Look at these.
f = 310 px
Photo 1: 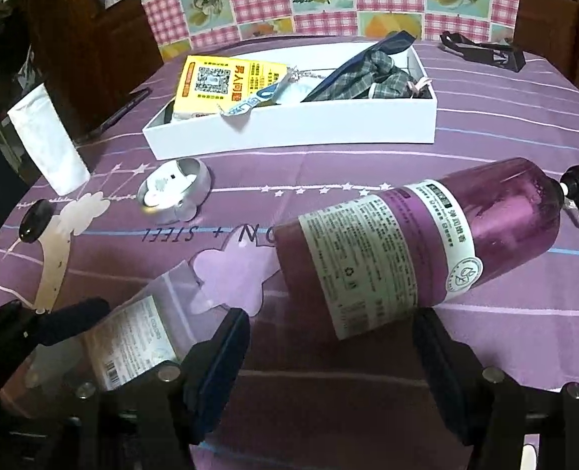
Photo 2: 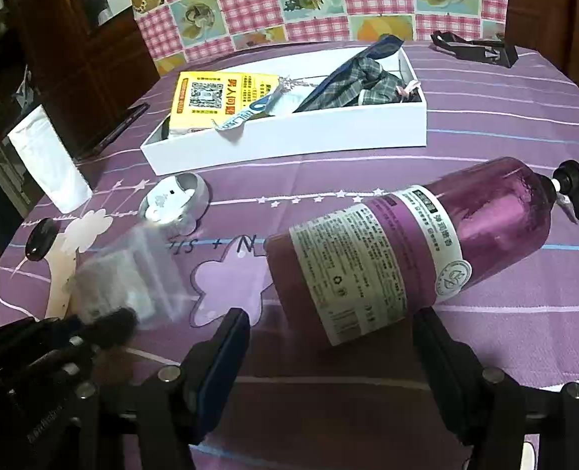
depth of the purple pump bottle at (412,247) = 0.107 m
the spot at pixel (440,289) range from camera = 0.112 m
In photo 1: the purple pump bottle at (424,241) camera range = 0.103 m
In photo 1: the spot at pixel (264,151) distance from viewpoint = 0.257 m
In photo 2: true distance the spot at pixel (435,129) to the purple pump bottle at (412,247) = 0.185 m
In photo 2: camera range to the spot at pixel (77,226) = 0.296 m
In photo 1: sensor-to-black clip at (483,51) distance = 0.325 m
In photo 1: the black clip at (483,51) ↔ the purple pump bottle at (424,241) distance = 0.420 m
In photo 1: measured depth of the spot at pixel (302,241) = 0.110 m
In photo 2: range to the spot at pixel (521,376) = 0.101 m
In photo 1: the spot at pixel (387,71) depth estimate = 0.207 m
